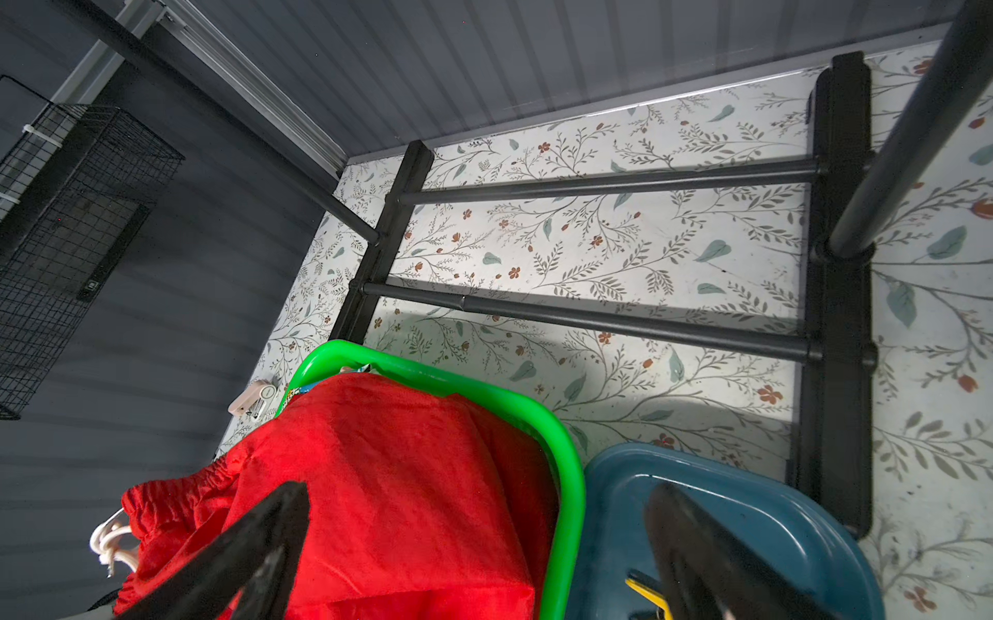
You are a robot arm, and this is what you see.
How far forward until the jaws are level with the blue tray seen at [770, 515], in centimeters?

10 cm in the pointing direction.

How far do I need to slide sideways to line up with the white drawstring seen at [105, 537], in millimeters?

It's 270 mm left.

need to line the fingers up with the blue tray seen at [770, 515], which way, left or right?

Right!

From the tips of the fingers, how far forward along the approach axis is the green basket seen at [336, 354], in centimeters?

About 29 cm.

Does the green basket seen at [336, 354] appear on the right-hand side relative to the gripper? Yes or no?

no

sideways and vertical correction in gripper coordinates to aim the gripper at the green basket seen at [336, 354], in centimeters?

The gripper should go 18 cm left and 15 cm down.

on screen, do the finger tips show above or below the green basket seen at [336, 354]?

In the frame, the finger tips are below the green basket seen at [336, 354].

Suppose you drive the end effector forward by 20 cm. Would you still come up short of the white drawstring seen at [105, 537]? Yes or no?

no

